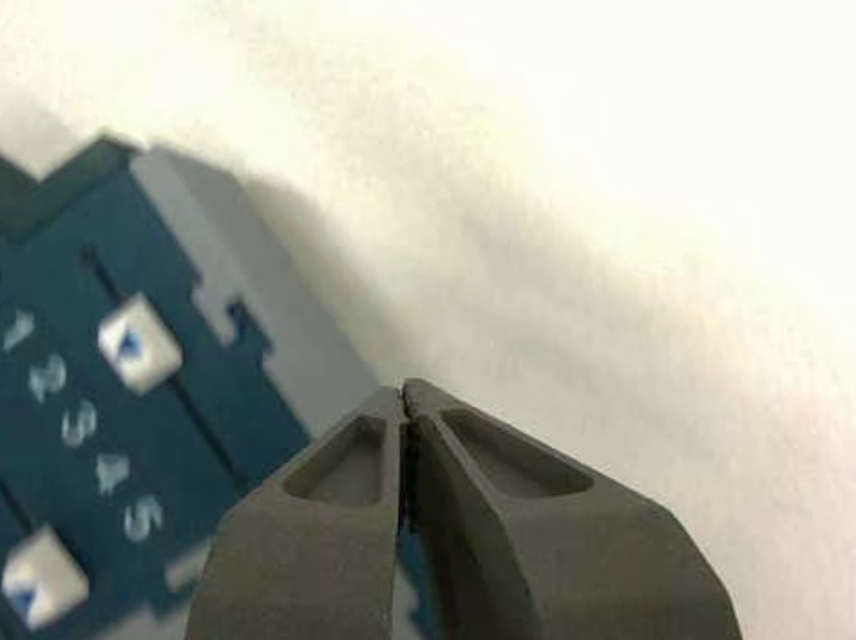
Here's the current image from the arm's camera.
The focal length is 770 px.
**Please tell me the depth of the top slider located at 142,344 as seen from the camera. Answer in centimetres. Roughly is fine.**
20

